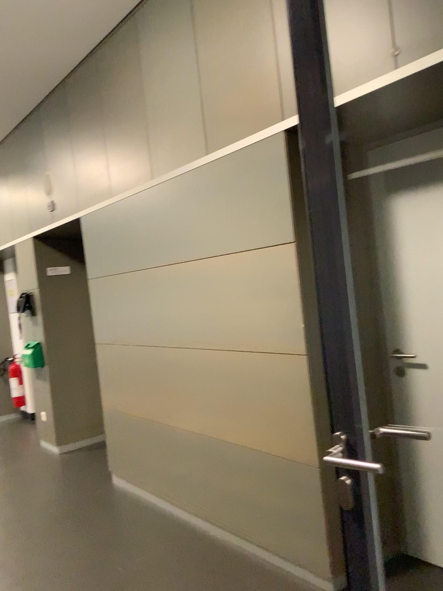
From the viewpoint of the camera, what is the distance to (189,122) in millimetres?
2625

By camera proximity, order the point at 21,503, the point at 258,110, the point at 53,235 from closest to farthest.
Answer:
the point at 258,110
the point at 21,503
the point at 53,235

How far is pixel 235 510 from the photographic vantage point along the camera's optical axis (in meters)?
2.64

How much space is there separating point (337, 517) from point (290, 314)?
0.86 m

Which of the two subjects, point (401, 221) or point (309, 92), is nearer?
point (309, 92)

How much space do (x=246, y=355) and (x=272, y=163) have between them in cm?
93

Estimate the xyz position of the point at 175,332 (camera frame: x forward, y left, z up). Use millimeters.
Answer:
(2912, 278, -229)

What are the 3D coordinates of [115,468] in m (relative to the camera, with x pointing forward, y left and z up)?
(3.69, 0.80, -1.31)

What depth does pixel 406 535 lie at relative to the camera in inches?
95.4

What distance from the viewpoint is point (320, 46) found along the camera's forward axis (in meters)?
1.07

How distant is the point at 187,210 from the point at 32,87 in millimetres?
2059

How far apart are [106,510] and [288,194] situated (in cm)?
246

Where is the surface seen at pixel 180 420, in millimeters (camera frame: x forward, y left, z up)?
(2973, 256, -763)

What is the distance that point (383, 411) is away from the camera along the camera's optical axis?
7.21 ft

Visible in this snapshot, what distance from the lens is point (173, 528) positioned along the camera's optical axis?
9.67 feet

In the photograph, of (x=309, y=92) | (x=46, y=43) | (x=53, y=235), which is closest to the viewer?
(x=309, y=92)

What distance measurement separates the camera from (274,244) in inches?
88.2

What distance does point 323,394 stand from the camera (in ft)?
6.80

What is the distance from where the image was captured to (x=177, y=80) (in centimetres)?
266

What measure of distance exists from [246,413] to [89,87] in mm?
2489

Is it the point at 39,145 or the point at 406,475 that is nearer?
the point at 406,475

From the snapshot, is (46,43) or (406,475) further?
(46,43)

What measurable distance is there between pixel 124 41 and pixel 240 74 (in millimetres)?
1161
